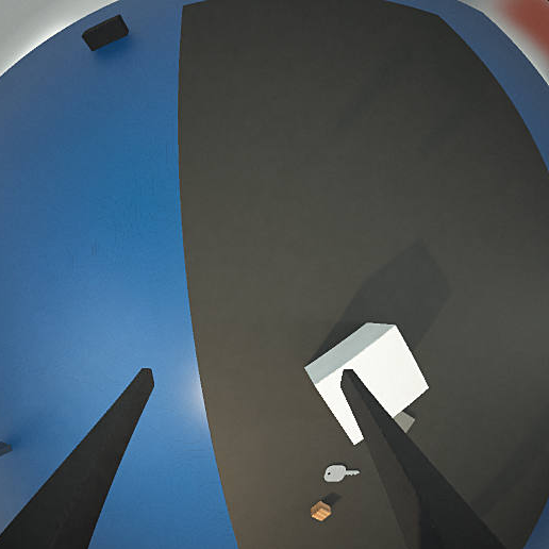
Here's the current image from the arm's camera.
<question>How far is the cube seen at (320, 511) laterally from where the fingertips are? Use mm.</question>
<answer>Should be 97 millimeters to the right.</answer>
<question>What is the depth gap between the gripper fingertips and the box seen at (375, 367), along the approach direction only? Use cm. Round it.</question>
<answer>That'd be 7 centimeters.</answer>
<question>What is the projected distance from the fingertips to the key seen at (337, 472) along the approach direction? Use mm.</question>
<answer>82 millimeters forward.</answer>
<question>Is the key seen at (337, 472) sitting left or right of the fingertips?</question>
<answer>It's right for the key seen at (337, 472).</answer>
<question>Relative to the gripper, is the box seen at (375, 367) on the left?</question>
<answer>no</answer>
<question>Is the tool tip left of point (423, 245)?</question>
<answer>yes</answer>
